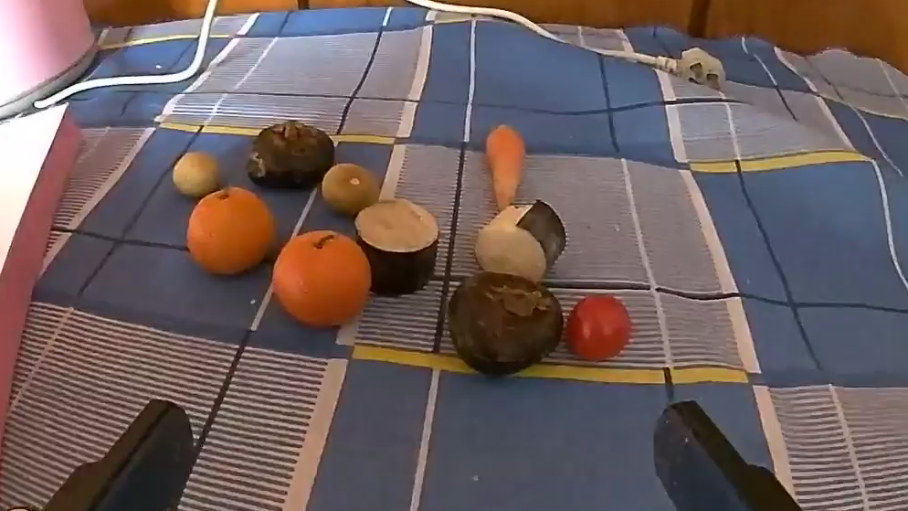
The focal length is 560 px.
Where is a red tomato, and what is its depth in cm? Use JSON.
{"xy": [599, 327], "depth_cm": 20.4}
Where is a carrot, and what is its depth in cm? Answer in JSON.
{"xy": [505, 164], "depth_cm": 29.9}
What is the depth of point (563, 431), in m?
0.19
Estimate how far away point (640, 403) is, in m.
0.20
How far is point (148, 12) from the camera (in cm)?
53.5
